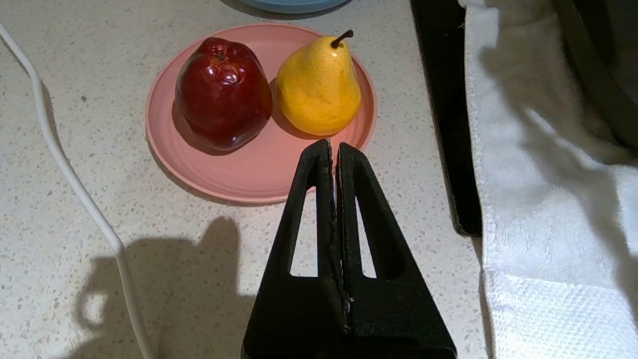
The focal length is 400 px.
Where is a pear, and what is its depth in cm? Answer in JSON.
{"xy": [319, 87], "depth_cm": 29.6}
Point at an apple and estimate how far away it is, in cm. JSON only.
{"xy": [223, 95], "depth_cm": 27.9}
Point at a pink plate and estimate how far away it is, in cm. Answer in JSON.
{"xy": [214, 175], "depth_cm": 32.3}
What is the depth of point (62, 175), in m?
0.327
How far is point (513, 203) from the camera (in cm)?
31.0
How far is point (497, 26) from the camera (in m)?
0.415
